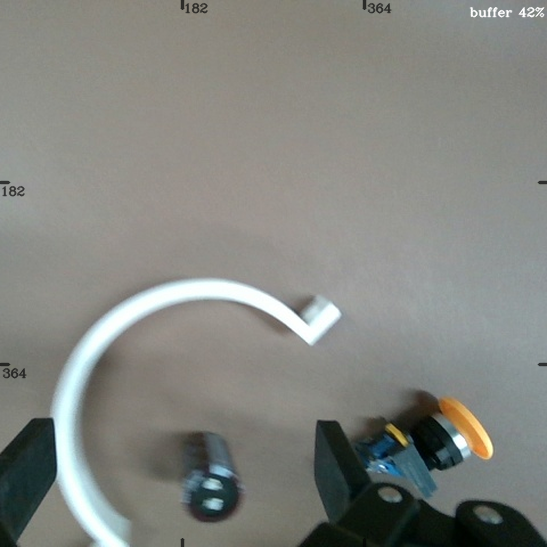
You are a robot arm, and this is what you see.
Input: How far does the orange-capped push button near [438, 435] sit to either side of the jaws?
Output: Right: 13.4 cm
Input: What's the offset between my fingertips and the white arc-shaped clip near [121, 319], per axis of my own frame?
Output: Left: 3.8 cm, then up: 3.5 cm, then forward: 7.0 cm
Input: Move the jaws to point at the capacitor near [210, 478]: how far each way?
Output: Right: 0.9 cm, then down: 3.7 cm
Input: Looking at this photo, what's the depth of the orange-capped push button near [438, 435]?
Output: 24.1 cm
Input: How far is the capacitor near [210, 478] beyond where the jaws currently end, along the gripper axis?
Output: 4.2 cm
